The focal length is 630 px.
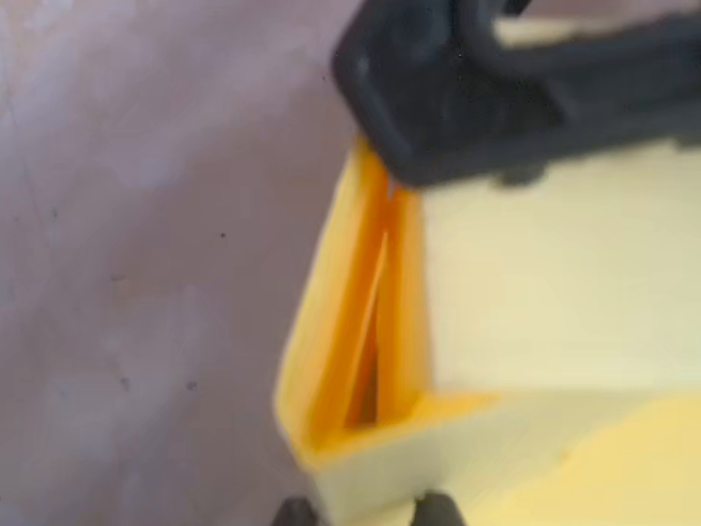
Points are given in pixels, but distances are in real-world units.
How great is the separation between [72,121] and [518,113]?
0.540ft

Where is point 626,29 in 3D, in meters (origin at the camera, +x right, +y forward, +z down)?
(0.023, 0.051, -0.018)

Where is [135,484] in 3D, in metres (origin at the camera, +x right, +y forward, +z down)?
(-0.047, 0.150, 0.045)

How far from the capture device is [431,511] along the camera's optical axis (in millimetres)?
94

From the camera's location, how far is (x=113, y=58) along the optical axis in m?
0.20

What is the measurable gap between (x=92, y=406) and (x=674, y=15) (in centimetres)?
14.6

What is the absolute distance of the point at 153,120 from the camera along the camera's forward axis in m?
0.19

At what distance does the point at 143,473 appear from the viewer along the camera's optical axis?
15.0 centimetres

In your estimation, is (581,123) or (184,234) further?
(184,234)

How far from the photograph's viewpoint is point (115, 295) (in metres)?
0.17

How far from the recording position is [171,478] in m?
0.15

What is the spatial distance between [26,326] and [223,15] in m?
0.10

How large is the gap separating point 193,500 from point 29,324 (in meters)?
0.06

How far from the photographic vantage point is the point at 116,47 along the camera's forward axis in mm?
197

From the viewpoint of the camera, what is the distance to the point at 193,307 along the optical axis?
16.4 centimetres

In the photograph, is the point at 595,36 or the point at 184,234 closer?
the point at 595,36

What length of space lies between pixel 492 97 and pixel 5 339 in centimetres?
14.7

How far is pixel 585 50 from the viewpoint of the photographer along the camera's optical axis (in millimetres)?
52

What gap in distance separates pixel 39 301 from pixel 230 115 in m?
0.07

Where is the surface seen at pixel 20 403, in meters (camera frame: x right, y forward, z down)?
(-0.077, 0.157, 0.030)
